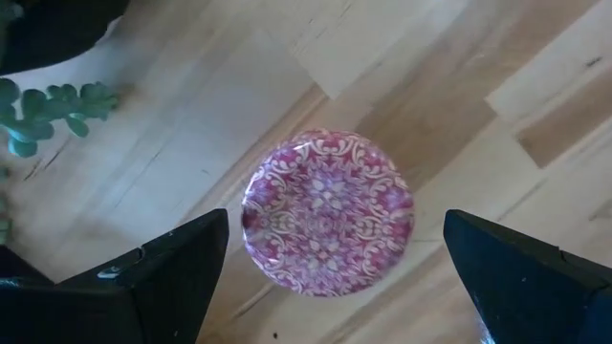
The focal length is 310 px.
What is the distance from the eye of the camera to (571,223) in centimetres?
15.2

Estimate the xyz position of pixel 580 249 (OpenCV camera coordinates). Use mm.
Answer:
(139, 38, 156)

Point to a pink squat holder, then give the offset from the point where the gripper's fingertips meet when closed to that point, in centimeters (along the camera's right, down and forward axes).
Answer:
(328,212), offset (-0.3, -0.6, 0.0)

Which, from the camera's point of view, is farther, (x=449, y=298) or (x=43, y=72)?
(x=449, y=298)

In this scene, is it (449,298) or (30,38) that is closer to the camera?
(30,38)

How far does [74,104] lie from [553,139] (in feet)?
0.687

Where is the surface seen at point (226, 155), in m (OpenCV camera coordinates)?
(-0.039, -0.009, 0.146)

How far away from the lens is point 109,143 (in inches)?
5.72

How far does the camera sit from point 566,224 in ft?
0.500

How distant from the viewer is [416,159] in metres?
0.145

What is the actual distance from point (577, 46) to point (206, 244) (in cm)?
16.6

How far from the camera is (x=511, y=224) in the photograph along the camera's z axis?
0.153 m

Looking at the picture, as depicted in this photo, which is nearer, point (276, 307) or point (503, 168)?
point (503, 168)

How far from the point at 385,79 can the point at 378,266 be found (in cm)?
7.9

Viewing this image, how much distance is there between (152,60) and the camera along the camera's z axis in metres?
0.135

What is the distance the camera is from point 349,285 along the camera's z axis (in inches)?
4.54

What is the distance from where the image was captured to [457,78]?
0.442 ft

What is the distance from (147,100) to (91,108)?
2.2 cm
